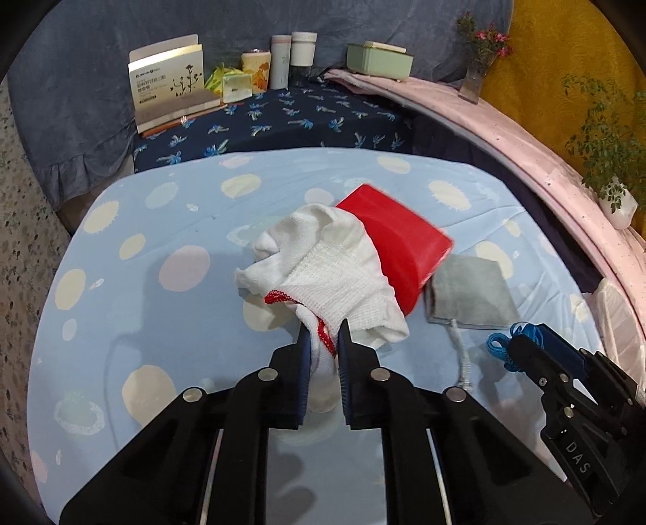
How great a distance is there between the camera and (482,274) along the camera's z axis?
201 millimetres

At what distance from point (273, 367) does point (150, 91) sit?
725mm

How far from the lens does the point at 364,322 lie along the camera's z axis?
0.126 meters

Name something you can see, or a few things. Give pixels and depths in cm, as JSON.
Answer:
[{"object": "crumpled white glove", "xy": [323, 267], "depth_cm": 12.7}]

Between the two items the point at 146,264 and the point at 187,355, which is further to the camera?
the point at 146,264

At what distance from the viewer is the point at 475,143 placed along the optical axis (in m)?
0.426

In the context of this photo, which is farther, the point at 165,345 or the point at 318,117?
the point at 318,117

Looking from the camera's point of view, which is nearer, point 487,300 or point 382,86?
point 487,300

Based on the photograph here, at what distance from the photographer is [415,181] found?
0.290 metres

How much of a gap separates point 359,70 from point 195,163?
0.648 m

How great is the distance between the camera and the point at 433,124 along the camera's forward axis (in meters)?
0.588

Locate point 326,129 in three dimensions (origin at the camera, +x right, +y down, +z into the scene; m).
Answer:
(0.005, -0.280, 0.475)

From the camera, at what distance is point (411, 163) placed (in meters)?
0.322

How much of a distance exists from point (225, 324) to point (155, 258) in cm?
10.0

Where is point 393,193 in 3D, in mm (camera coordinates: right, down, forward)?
(78, -77, 265)

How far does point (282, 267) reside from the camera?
0.439 feet

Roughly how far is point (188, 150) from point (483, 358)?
493mm

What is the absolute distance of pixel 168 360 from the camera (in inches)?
5.33
